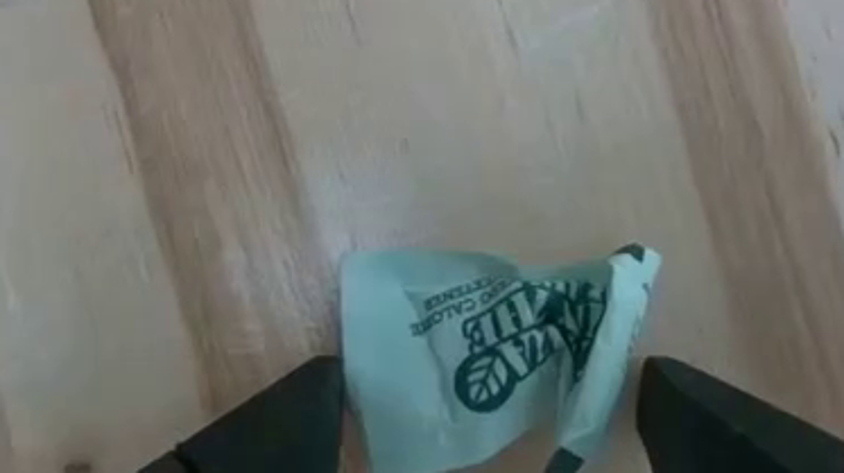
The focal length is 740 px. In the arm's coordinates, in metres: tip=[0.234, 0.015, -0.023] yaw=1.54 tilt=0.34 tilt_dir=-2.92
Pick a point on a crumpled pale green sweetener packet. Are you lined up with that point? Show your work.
Crumpled pale green sweetener packet: at (496, 376)
Spot straight below the gripper: (512, 396)
Offset right in the picture ≈ -0.002 m
Offset up in the picture ≈ 0.004 m
Picture right, in the arm's axes = (cos(yaw), sin(yaw)) = (cos(1.54), sin(1.54)) = (0.031, 1.000)
Picture up, in the arm's axes = (-sin(yaw), cos(yaw)) = (-1.000, 0.031)
Move = offset right * picture right + offset up * picture up = -0.002 * (0.031, 1.000) + 0.004 * (-1.000, 0.031) = (-0.004, -0.002) m
Goal = tip + move = (0.234, 0.015) + (-0.004, -0.002) = (0.230, 0.013) m
Distance to move = sqrt((-0.004)^2 + (-0.002)^2) = 0.004 m
Lined up (within 0.02 m)? 0.004 < 0.02, so yes
